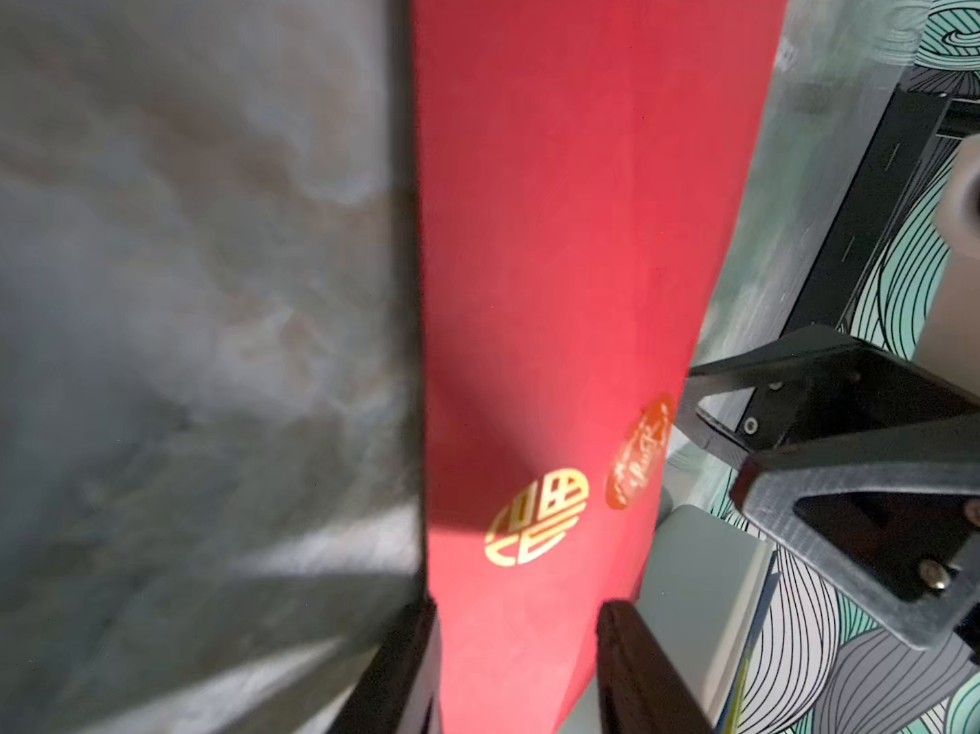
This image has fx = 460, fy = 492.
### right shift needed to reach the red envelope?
yes

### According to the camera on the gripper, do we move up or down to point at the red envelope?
up

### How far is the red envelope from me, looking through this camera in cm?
6.1

